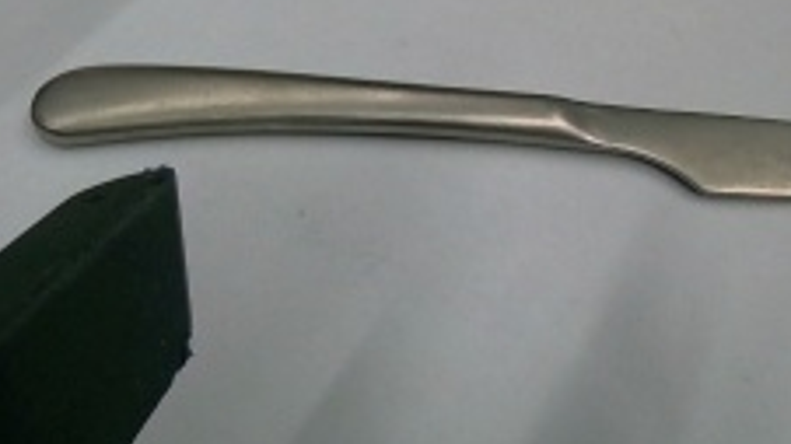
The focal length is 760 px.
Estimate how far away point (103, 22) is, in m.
0.173
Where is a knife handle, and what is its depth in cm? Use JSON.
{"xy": [106, 103], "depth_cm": 15.3}
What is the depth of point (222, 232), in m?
0.145
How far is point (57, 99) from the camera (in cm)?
15.3
